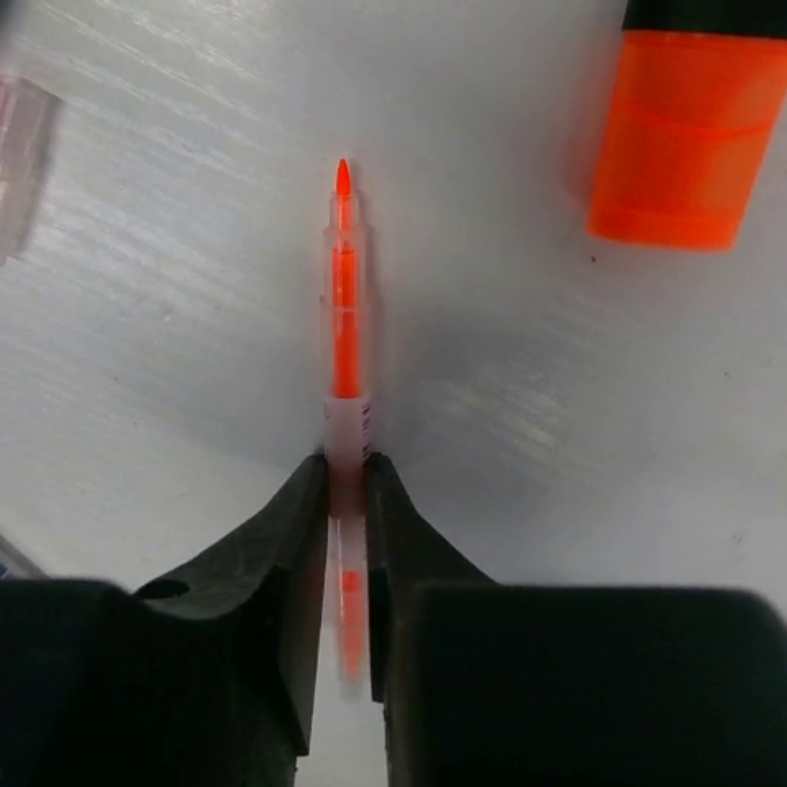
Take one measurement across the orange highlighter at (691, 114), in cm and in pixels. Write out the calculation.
Real size ≈ 2.6 cm
Opposite edges: (611, 100), (773, 130)
Size in the image = √((773 - 611)² + (130 - 100)²) = 165 px
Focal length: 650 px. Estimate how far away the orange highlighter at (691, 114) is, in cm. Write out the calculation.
Distance from the camera = focal length · real size / size in the image = 650 · 2.6 / 165 = 10.2 cm
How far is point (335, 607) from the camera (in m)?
0.169
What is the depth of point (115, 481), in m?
0.150
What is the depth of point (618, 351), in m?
0.133
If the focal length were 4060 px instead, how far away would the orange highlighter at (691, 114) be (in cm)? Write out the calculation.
Distance from the camera = focal length · real size / size in the image = 4060 · 2.6 / 165 = 64.0 cm
